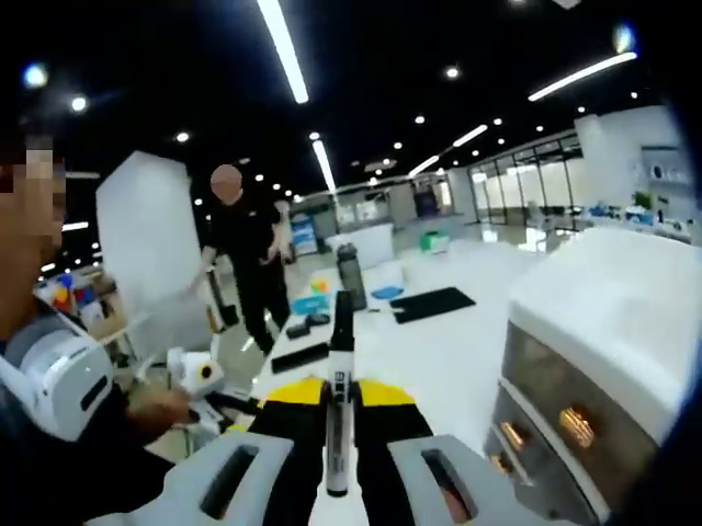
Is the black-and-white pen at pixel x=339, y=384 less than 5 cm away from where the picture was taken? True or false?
False.
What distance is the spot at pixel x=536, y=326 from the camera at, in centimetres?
About 11.7 cm.
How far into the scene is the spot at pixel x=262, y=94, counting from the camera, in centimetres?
About 205.2 cm.
